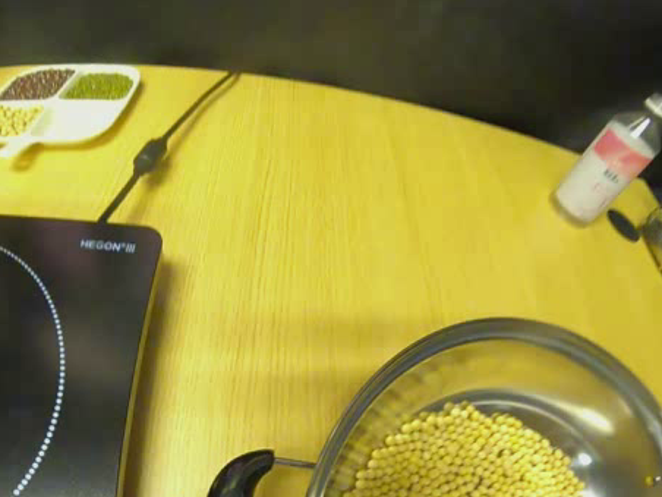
Are the camera and the table at (302, 223) separated by more than 300 millimetres?
Answer:
yep
What's the distance to the point at (54, 252) from the camera position (millimeters)? Tell me briefly.
Answer:
Estimated at 235 millimetres.
From the camera, how far is the steel pot at (615, 431) (millimeters)? Tell me briefly.
Answer:
248 millimetres from the camera.
In this image, is the bottle at (611, 169) over 200 millimetres away from the camera?
Answer:
yep
How far is the table at (302, 223) to the steel pot at (615, 431) (millimeters)? Tell me briefly.
Answer:
That's roughly 286 millimetres.
